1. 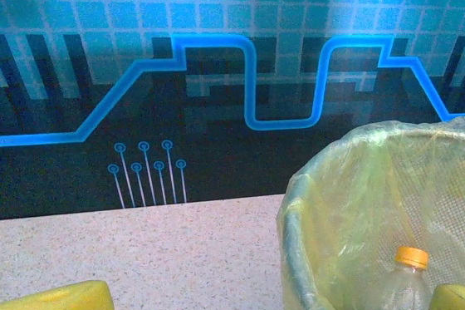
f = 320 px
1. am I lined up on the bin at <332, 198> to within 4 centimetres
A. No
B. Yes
A.
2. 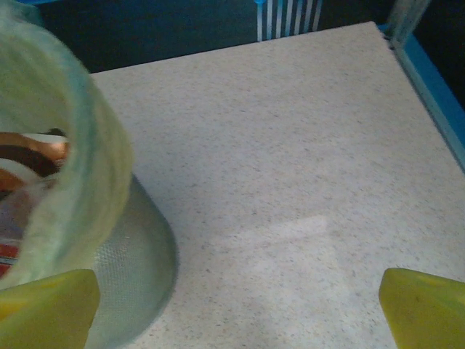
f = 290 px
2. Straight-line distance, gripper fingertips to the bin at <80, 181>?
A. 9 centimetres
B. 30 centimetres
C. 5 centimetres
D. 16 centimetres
A.
